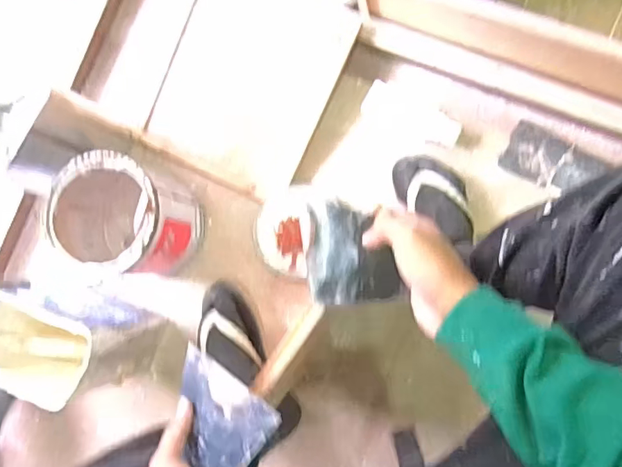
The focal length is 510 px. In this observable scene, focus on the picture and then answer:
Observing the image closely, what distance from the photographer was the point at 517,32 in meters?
0.633

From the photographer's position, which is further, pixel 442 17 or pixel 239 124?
pixel 239 124

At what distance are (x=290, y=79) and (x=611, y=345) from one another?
613mm

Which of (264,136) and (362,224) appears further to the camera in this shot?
(264,136)

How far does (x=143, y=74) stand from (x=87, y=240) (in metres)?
0.286

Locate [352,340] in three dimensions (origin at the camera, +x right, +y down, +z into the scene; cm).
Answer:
(6.6, 17.1, 81.3)

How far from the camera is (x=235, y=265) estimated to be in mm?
846

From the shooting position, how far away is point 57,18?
1326mm

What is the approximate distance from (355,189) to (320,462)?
44.5 centimetres

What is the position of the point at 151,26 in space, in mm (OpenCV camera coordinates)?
(-260, -339, 827)

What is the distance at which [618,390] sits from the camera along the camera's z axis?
33.7 cm

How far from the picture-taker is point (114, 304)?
0.776 metres

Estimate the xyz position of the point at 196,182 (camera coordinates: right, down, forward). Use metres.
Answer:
(-0.196, -0.087, 0.862)

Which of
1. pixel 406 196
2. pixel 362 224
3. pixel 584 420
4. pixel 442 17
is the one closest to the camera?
pixel 584 420

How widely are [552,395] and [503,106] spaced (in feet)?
1.835

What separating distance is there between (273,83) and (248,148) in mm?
111

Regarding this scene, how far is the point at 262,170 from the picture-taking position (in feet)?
2.699

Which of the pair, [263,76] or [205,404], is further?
[263,76]

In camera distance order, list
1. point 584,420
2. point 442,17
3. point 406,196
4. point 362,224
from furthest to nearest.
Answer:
point 406,196 > point 442,17 > point 362,224 > point 584,420

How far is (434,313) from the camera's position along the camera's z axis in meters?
0.404

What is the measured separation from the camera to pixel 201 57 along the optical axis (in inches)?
32.63

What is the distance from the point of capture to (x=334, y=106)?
82.5 centimetres

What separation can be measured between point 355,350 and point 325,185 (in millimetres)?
273
